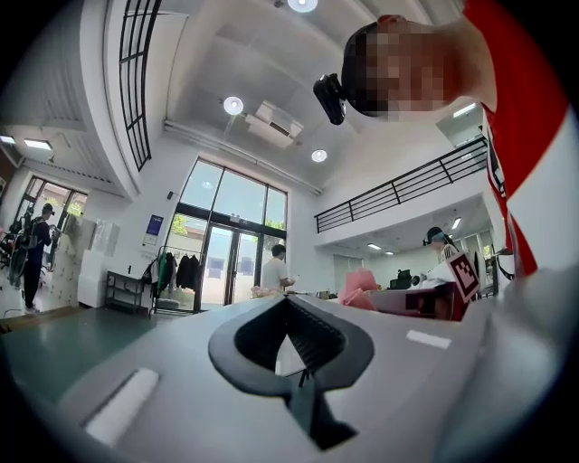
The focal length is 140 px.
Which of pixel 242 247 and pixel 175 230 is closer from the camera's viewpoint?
pixel 175 230

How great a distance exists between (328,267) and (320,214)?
2.17 meters

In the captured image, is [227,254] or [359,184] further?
[359,184]

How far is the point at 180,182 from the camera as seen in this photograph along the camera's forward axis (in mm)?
2939

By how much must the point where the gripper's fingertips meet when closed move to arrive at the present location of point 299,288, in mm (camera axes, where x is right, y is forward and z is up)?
(474, 4134, -1901)

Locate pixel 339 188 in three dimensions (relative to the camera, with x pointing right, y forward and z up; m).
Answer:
(2.103, 4.964, 1.536)

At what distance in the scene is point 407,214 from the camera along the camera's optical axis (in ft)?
9.62

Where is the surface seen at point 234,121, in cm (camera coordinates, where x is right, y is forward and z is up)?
(-165.5, 369.5, 352.3)

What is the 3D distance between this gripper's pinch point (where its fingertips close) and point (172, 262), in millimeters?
3238

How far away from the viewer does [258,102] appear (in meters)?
3.31

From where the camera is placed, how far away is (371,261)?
6.49m

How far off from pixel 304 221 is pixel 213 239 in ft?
10.79

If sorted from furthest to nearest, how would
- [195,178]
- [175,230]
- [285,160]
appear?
[285,160] → [195,178] → [175,230]

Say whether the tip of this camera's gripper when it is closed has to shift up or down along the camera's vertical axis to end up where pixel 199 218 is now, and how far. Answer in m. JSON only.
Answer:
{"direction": "up", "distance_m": 0.316}

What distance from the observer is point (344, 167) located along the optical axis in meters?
4.93

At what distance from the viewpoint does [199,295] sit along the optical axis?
2.75 meters

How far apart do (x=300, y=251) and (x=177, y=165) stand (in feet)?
15.23

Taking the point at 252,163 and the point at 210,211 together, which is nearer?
the point at 210,211

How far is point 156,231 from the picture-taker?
2365 mm

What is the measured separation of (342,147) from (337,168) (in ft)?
2.86

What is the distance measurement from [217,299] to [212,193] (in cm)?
293.1

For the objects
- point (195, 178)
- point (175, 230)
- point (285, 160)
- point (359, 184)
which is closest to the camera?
point (175, 230)

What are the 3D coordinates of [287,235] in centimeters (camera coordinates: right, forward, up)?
(7.4, 479.6, -25.6)

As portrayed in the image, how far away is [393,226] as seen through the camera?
10.881ft

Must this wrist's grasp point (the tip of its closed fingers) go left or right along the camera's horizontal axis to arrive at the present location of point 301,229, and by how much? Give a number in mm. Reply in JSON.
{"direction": "right", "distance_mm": 608}

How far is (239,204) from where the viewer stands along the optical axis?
416.7 cm

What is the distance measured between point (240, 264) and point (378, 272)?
21.615 feet
